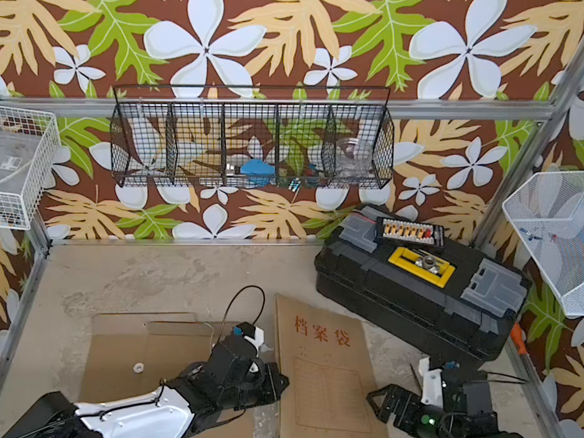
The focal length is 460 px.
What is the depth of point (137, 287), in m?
1.138
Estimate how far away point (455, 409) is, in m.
0.669
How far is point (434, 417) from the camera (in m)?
0.724
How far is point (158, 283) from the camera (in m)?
1.146
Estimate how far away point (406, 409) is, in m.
0.750
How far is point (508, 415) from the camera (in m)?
0.930
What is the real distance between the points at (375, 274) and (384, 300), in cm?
6.6
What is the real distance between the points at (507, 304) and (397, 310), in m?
0.201
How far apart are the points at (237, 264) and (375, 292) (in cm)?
38.7
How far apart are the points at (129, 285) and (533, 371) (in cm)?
97.8
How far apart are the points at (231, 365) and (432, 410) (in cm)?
34.4
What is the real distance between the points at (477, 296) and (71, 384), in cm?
84.4
